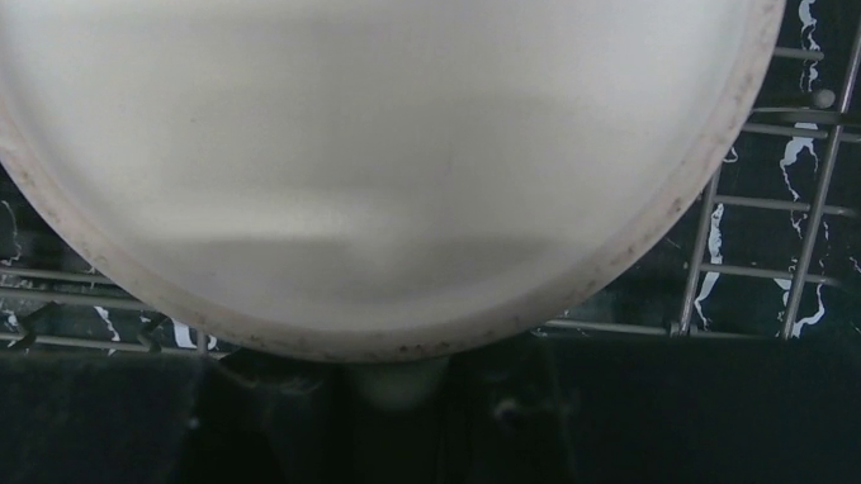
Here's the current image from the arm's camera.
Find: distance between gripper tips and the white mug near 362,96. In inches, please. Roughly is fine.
3
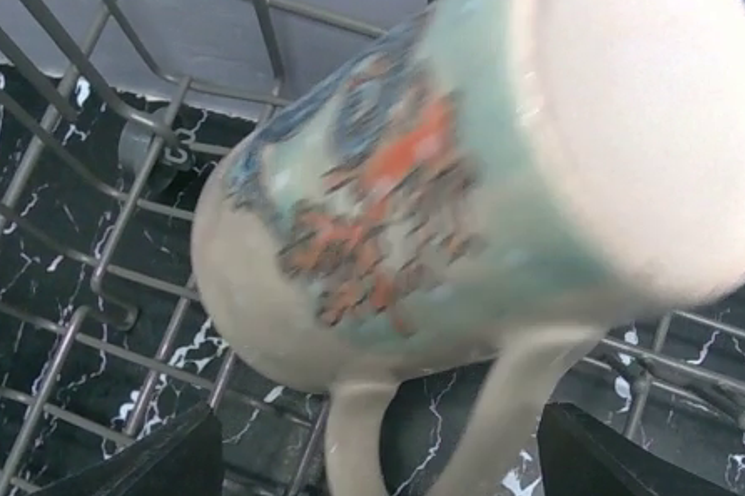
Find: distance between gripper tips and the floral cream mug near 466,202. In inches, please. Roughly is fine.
2
